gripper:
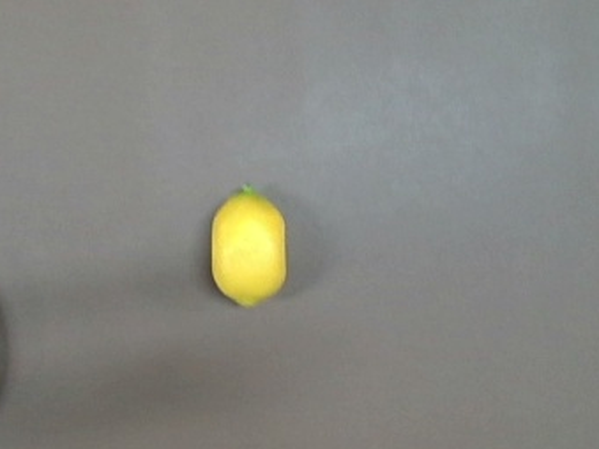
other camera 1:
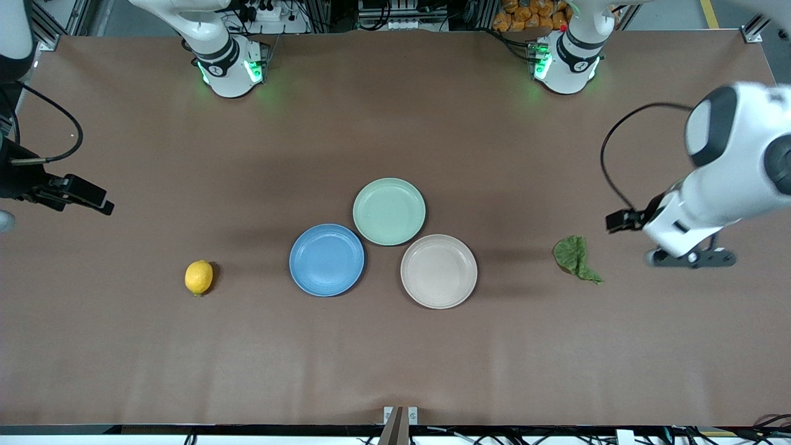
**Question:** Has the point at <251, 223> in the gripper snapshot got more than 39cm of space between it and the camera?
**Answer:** Yes.

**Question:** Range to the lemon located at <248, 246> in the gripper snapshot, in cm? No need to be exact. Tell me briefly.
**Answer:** Maybe 51cm.

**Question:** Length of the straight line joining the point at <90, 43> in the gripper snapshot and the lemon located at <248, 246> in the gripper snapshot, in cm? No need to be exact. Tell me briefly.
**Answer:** approx 22cm

